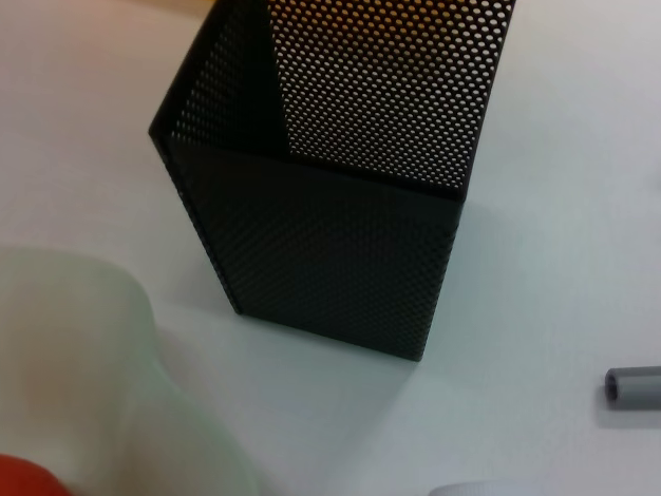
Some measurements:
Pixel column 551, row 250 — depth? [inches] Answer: I'd say 10.1in.
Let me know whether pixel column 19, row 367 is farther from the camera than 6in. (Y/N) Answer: Y
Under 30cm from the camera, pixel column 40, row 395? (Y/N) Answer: Y
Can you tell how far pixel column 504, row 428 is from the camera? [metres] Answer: Close to 0.224m.
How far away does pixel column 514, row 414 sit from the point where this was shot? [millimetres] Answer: Maybe 226mm.
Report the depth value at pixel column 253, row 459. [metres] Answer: The depth is 0.223m.
